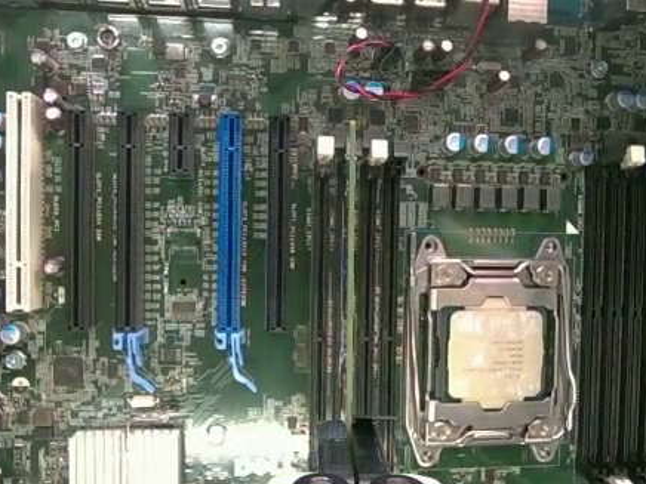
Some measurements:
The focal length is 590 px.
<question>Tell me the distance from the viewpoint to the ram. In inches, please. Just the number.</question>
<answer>9.6</answer>
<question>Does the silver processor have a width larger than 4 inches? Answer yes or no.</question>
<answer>No.</answer>
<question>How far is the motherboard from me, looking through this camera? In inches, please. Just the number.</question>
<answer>9.7</answer>
